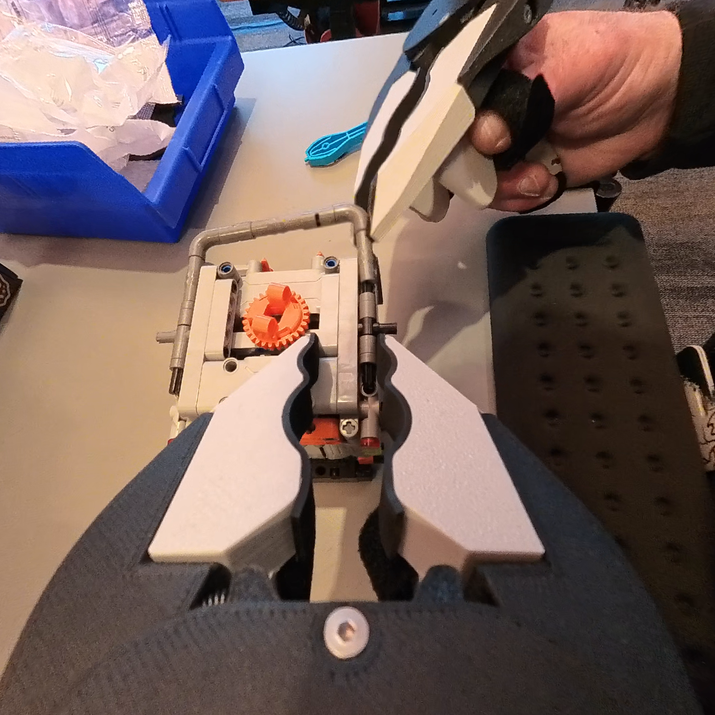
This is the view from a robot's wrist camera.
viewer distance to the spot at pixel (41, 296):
319mm
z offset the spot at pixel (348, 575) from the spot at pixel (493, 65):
43mm
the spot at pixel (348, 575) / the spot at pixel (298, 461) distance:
162mm
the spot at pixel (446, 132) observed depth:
157mm
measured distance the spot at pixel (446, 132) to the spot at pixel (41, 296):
355mm
